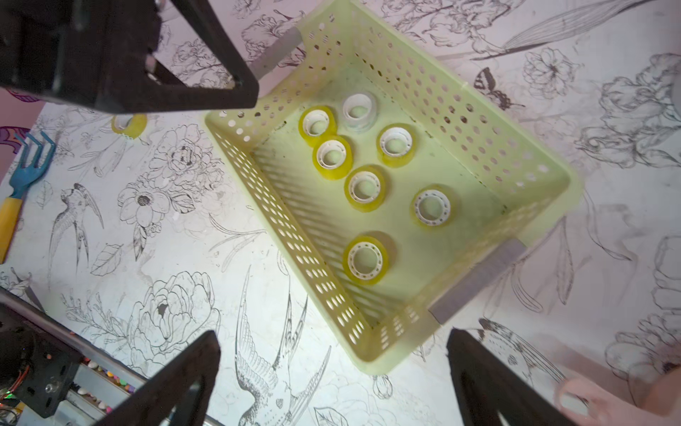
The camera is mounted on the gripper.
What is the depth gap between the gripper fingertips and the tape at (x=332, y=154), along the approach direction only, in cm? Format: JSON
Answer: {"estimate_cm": 24.3}
